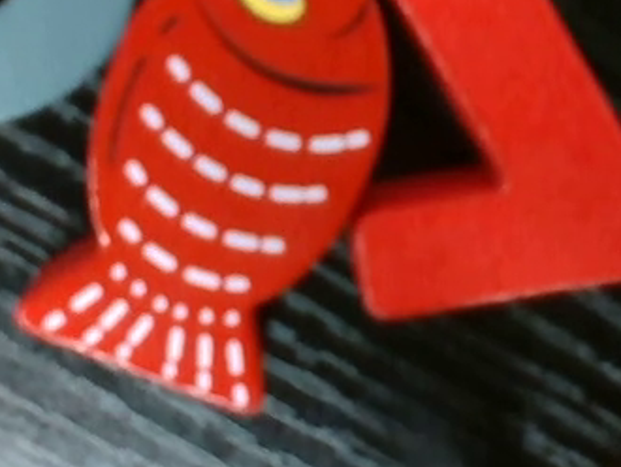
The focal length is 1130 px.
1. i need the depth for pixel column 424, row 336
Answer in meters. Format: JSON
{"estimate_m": 0.113}
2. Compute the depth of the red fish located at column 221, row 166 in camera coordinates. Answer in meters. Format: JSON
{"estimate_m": 0.094}
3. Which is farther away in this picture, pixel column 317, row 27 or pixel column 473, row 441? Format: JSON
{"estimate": "pixel column 473, row 441"}
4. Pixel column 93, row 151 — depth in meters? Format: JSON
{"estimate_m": 0.094}
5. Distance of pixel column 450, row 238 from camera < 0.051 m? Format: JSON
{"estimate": false}
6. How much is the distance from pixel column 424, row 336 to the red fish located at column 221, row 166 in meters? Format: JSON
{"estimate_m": 0.031}
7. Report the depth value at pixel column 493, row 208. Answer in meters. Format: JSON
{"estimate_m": 0.097}
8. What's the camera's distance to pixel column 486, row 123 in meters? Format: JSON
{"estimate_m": 0.095}
